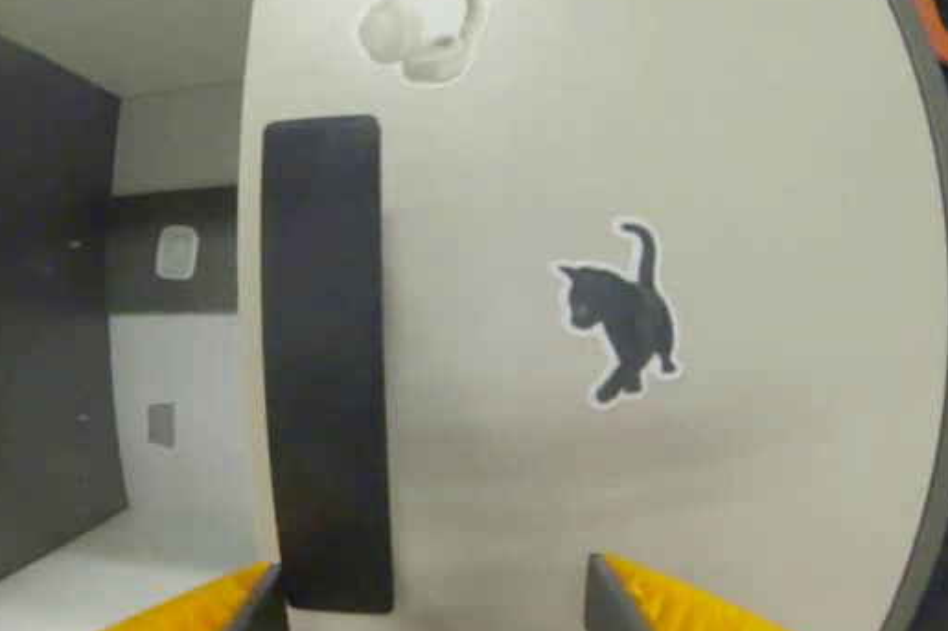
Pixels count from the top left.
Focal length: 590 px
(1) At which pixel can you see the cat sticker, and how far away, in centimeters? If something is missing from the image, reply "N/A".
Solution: <624, 333>, 16.4 centimeters
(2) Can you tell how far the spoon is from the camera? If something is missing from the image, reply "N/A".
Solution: N/A
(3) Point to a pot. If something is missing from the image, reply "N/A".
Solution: N/A
